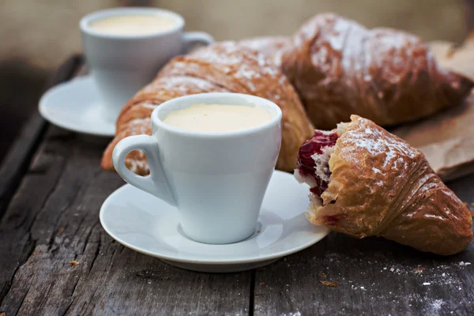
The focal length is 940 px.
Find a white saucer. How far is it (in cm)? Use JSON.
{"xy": [189, 253], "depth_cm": 45.6}
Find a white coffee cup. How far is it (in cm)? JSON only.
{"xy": [207, 169], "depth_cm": 45.3}
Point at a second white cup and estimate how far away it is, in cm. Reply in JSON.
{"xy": [132, 54], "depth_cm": 64.6}
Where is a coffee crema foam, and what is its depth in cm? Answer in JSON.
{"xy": [218, 118], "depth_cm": 47.5}
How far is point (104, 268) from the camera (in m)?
0.478
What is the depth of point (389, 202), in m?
0.466
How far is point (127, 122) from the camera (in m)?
0.580
